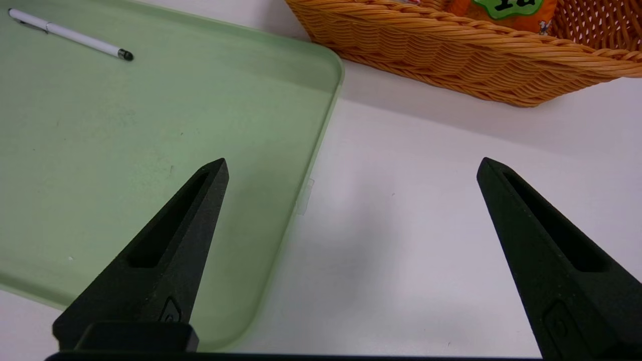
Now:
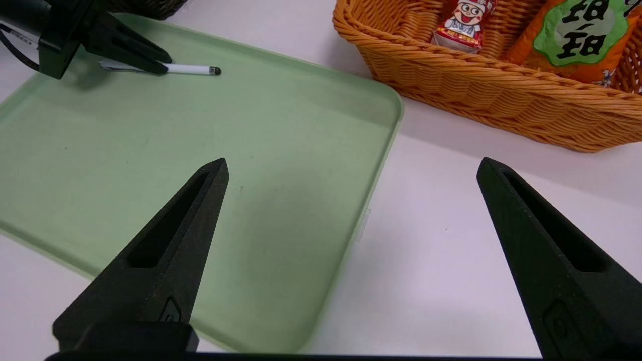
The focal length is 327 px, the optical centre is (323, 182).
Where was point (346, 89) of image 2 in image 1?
[283, 54]
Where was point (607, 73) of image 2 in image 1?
[543, 25]
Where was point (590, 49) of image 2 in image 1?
[525, 0]
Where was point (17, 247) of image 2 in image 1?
out of view
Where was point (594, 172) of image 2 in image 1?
[535, 126]
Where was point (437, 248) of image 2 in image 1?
[385, 215]
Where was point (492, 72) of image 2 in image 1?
[428, 23]
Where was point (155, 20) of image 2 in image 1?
out of view
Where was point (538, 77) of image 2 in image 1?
[475, 26]
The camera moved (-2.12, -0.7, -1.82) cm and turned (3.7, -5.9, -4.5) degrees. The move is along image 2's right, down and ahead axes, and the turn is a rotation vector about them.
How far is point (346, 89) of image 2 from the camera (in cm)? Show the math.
In image 1: (283, 54)
Lens distortion: small
Corrected for the turn = (283, 54) rotated by (-3.7, 5.9, 4.5) degrees = (326, 77)
Disparity in x = 326 - 346 = -20 px
Pixels from centre = 326 - 323 = 3 px
Depth = (focal length * move right - pixels from centre * move ahead) / disparity = (327 * (-2.12) - 3 * (-1.82)) / (-20) = (-693.24 - (-5.46)) / (-20) = -687.78 / (-20) = 34.4 cm
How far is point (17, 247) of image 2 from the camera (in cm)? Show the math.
In image 1: out of view, so can't triangulate
Estimated depth ≈ 27.0 cm
